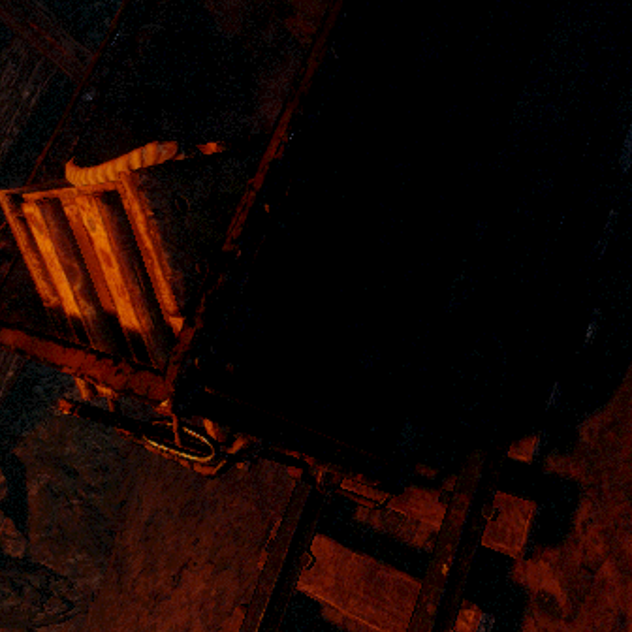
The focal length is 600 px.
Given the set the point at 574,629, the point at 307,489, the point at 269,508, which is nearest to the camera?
the point at 574,629

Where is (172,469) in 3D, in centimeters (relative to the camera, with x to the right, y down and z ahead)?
(-80, 90, 361)

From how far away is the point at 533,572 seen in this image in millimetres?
2122

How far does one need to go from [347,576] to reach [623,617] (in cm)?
103

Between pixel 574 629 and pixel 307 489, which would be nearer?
pixel 574 629

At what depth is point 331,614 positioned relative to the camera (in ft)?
8.33

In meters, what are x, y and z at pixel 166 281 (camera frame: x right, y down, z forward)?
(-0.27, -0.06, 1.22)

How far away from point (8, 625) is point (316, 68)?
3357 millimetres

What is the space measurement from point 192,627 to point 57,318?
2.04 meters

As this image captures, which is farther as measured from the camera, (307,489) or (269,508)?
(269,508)

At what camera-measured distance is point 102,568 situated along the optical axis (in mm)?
3566

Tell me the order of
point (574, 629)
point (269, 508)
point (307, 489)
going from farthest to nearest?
point (269, 508) → point (307, 489) → point (574, 629)

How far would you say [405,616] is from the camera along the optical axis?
6.85 feet

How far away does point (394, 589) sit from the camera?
2.16m

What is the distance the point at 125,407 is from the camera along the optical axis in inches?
163

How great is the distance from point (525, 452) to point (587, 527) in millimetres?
405

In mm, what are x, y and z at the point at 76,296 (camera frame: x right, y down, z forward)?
(-536, -38, 1508)

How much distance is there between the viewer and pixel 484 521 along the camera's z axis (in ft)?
6.64

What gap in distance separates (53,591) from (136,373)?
2882 mm

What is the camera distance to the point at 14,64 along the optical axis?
3320 mm

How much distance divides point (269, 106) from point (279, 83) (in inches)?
3.8

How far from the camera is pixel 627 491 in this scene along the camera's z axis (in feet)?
6.68
